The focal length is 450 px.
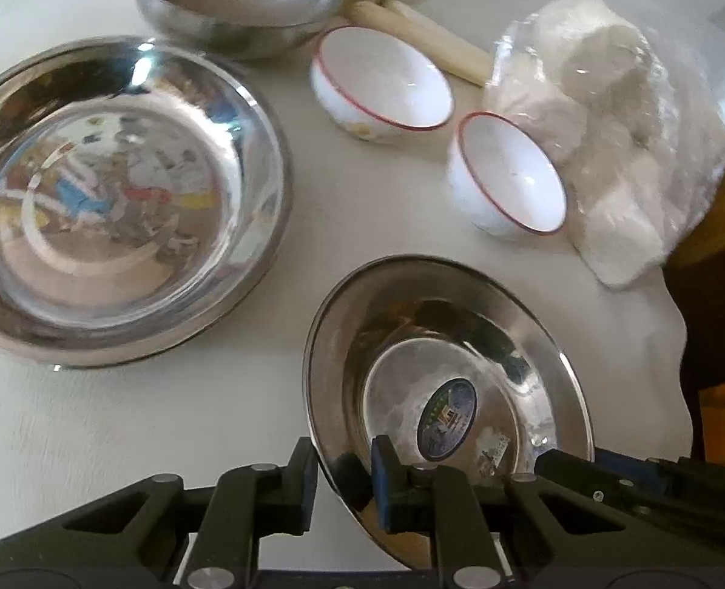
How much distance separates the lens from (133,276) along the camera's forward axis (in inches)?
6.61

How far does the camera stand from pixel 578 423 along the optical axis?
0.645 ft

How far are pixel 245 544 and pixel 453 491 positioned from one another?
4.5cm

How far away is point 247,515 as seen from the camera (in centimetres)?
7.3

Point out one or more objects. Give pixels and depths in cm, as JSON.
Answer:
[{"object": "blue sticker", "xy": [447, 421], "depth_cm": 19.9}, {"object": "larger deep steel plate", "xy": [104, 201], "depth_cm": 17.3}]

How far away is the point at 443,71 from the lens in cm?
32.5

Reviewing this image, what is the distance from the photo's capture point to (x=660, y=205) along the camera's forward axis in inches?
9.95

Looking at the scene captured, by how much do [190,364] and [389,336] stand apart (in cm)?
8.8

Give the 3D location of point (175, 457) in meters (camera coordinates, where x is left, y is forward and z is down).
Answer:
(0.074, 0.159, 0.063)

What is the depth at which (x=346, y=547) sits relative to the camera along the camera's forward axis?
17.5 cm

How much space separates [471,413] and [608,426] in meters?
0.146

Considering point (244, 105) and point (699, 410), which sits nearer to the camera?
point (244, 105)

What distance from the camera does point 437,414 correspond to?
0.651ft

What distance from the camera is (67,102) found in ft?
0.561

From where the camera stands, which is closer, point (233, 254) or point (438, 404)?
point (233, 254)

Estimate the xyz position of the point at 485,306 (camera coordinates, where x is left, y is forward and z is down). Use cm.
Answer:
(-6.1, 21.9, 0.5)
